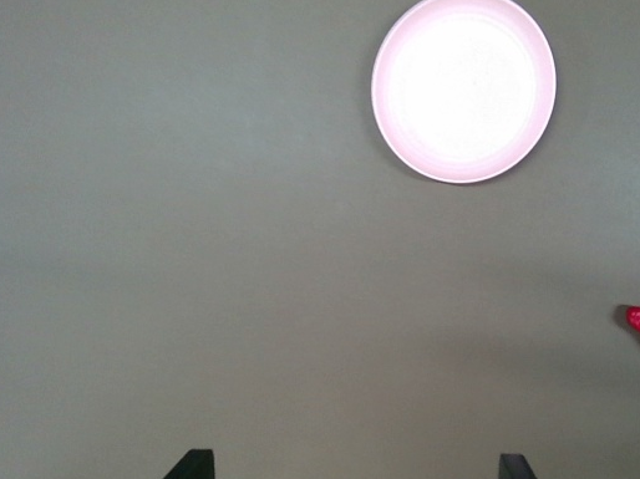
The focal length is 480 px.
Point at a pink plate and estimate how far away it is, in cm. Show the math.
Location: (465, 66)
Edge pixels: (372, 88), (554, 88)
Size in the image = 554 - 372 = 182 px
Real size ≈ 19.9 cm
Distance = focal length × real size / size in the image = 480 × 19.9 / 182 = 52.5 cm
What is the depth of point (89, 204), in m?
0.59
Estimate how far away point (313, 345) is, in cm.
61.8
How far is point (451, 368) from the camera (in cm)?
61.5
